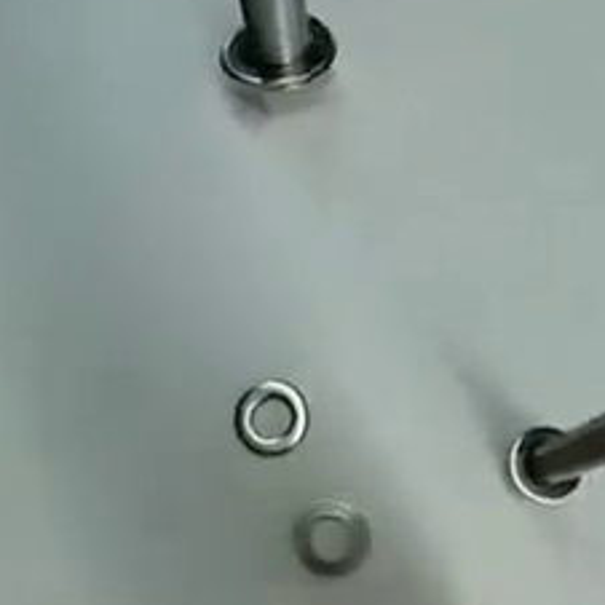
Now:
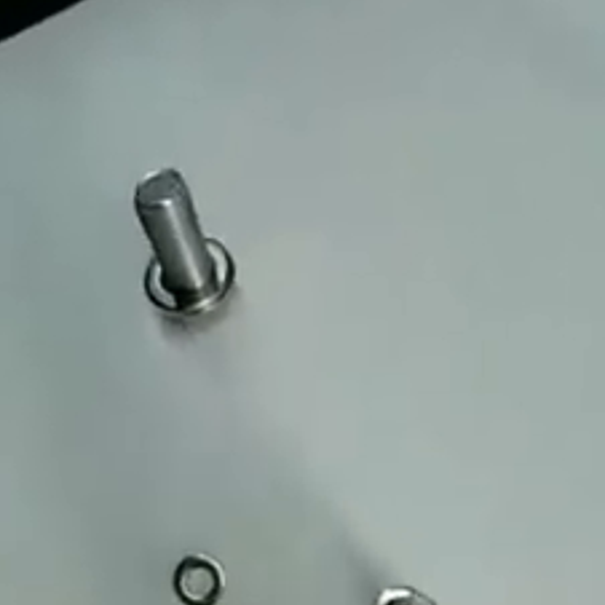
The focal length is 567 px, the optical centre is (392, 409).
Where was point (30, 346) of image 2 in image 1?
[63, 146]
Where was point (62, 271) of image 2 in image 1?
[109, 68]
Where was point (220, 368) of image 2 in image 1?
[309, 158]
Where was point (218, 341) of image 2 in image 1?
[304, 129]
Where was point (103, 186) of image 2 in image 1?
out of view
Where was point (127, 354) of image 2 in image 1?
[187, 145]
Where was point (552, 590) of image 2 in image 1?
out of view
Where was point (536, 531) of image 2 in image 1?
out of view
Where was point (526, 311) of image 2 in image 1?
out of view
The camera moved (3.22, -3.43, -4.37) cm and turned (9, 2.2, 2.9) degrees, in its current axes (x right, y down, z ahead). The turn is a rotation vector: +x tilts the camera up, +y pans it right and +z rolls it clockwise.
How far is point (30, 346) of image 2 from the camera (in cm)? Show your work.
Same point in image 1: (63, 146)
Lens distortion: too large to triangulate
Estimated depth ≈ 21.4 cm
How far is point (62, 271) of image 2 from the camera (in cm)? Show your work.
Same point in image 1: (109, 68)
Lens distortion: too large to triangulate
Estimated depth ≈ 22.8 cm
